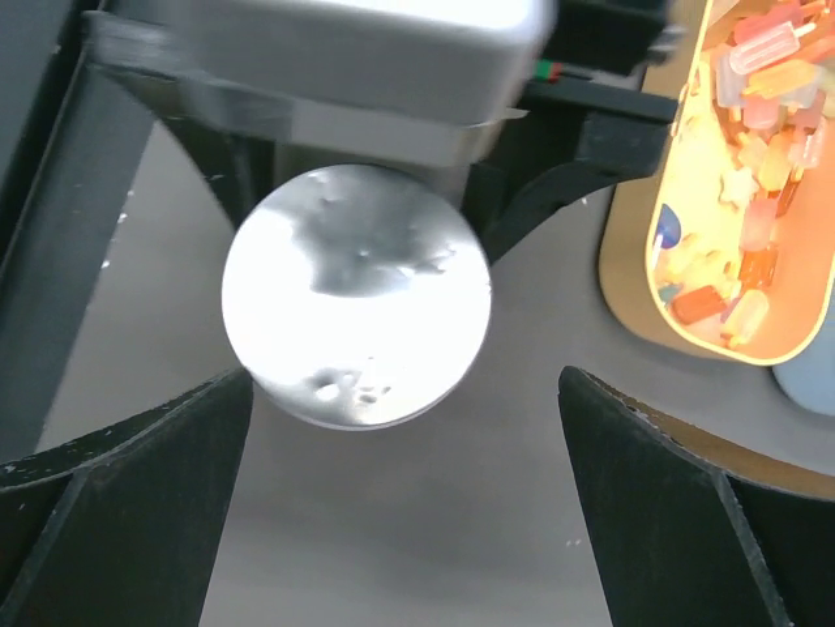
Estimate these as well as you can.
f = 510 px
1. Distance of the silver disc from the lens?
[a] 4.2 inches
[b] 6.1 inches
[b]
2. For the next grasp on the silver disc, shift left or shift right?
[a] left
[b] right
[a]
